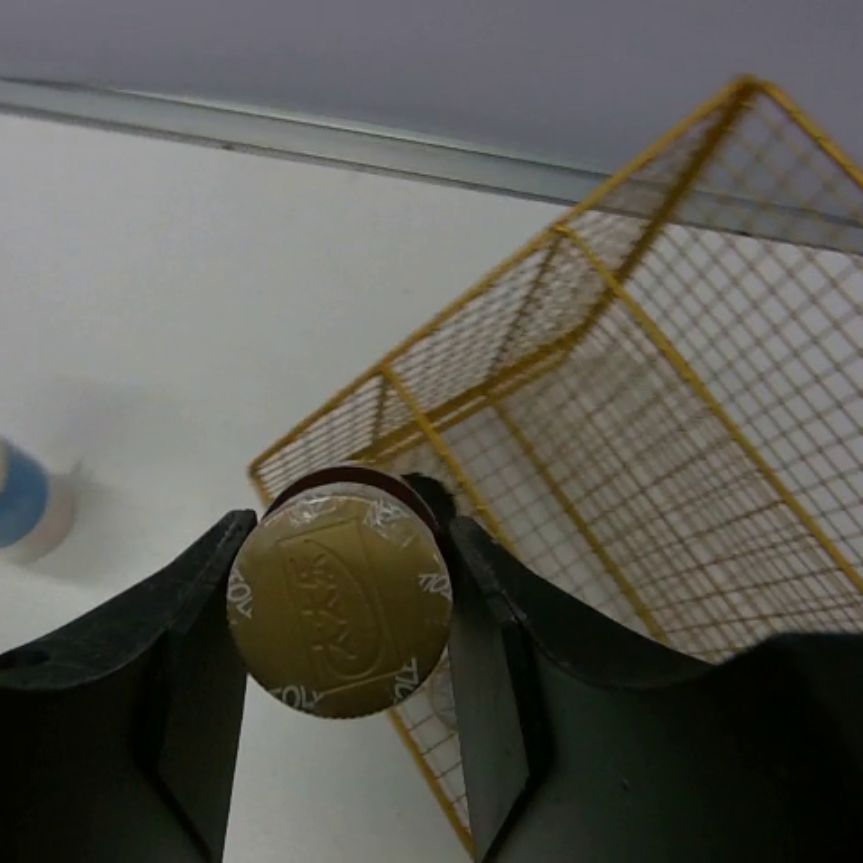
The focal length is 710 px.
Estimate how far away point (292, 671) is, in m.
0.09
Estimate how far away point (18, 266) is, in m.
0.49
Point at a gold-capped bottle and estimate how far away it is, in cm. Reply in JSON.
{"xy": [338, 630], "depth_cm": 8.6}
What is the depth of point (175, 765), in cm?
8.5
